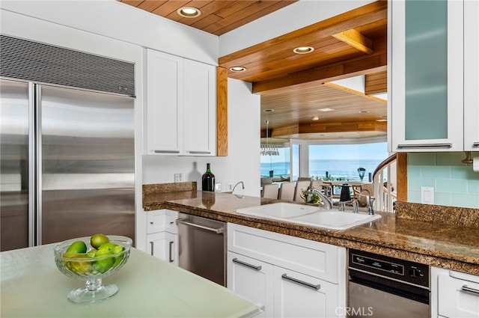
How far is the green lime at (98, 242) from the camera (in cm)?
99.4
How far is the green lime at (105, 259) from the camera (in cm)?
87.8
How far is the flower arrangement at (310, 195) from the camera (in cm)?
314.8
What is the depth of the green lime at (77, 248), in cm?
92.7
